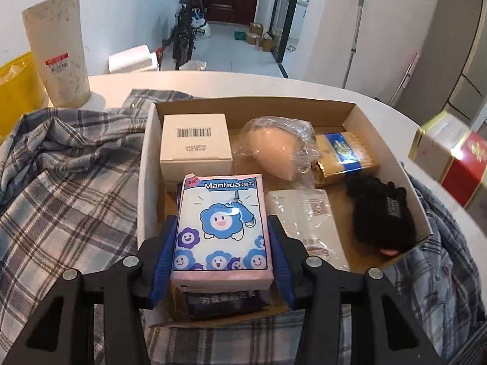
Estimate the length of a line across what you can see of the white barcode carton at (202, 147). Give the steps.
True span ≈ 5.1 cm
Edge pixels: (160, 155), (229, 143)
Span in the image = √((229 - 160)² + (155 - 143)²) = 70 px
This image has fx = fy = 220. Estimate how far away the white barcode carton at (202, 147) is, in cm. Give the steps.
Distance from the camera = focal length × true span / span in the image = 220 × 5.1 / 70 = 16.0 cm
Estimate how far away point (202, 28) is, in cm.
237.5
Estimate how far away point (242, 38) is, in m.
2.744
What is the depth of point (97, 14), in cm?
79.6
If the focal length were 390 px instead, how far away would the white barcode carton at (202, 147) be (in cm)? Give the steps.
Distance from the camera = focal length × true span / span in the image = 390 × 5.1 / 70 = 28.4 cm
